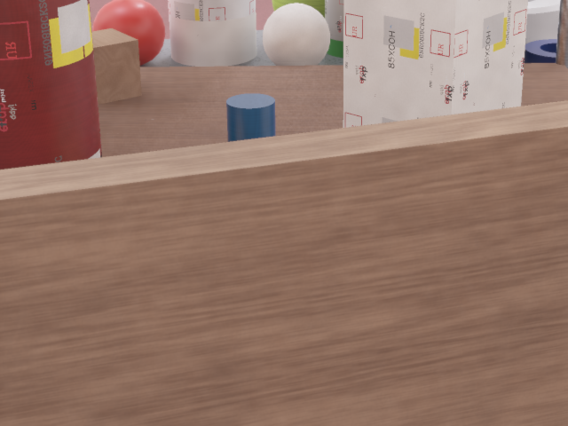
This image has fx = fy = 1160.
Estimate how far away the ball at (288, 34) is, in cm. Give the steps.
Physical span ≈ 5.5 cm
Endpoints: (263, 34), (329, 34)
Apparent span = 329 - 263 = 66 px
Depth = focal length * physical span / apparent span = 1160 * 5.5 / 66 = 96.7 cm
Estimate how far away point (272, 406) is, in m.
0.319
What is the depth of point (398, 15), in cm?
60.8
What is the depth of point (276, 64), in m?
0.964
